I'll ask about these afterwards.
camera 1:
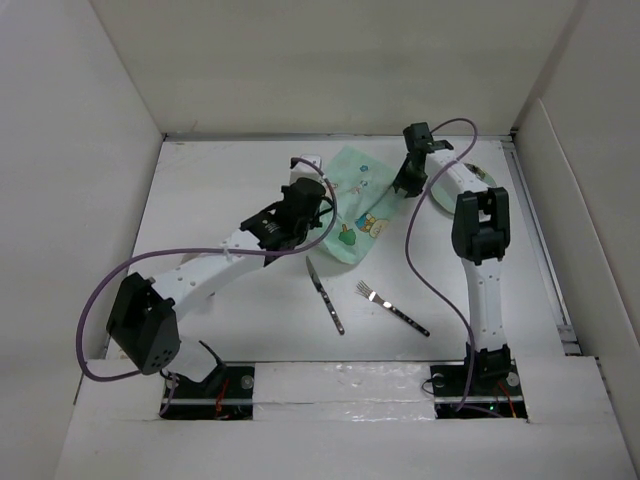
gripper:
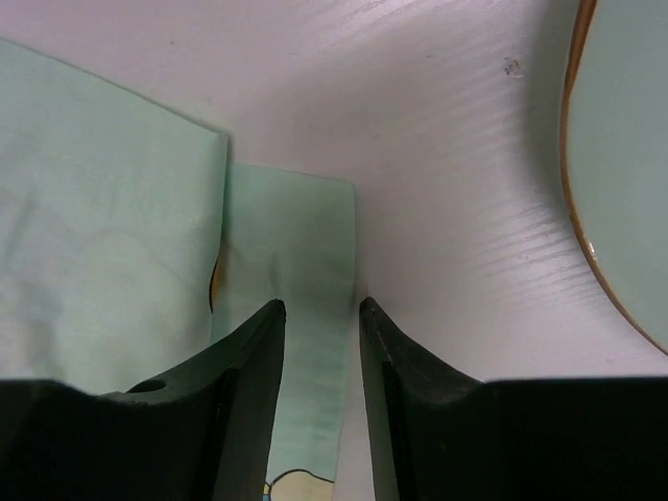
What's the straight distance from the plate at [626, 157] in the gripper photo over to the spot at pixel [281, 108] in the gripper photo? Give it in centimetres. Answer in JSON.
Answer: {"answer_cm": 9.9}
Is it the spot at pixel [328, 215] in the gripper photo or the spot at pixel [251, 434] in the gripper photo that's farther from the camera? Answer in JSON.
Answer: {"answer": "spot at pixel [328, 215] in the gripper photo"}
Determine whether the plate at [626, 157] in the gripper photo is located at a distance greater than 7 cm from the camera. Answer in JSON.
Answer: {"answer": true}
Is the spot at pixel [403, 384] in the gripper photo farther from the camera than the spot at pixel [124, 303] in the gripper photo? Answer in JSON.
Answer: {"answer": false}
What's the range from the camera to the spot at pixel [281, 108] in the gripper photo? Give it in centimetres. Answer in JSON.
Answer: {"answer_cm": 12.4}
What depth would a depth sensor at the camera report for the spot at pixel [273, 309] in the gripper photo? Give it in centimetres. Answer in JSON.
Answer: {"answer_cm": 13.1}
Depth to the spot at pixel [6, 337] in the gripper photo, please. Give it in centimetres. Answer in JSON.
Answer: {"answer_cm": 19.5}
